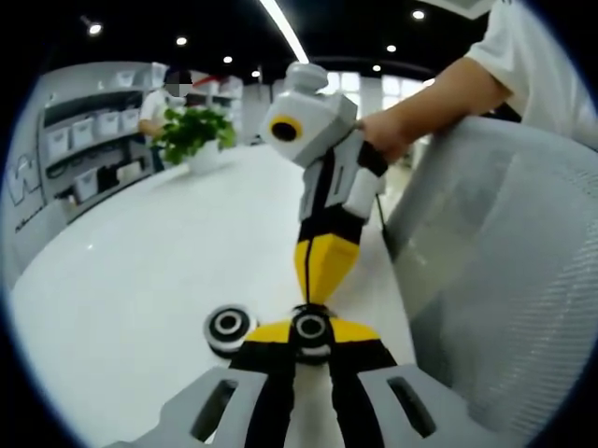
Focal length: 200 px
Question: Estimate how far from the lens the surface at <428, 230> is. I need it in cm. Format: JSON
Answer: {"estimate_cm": 20.0}

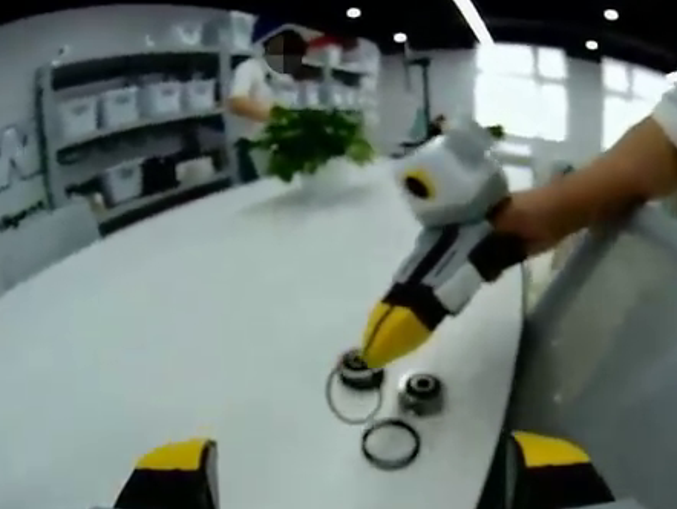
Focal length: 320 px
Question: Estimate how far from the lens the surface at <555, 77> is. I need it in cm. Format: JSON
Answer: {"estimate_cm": 351.1}

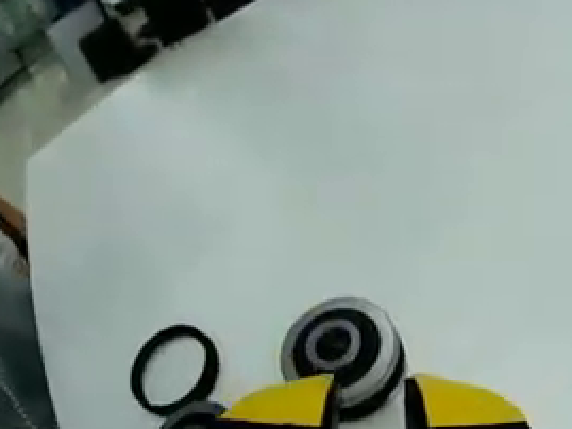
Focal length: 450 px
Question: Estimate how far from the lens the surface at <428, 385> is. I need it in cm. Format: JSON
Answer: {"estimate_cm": 9.6}

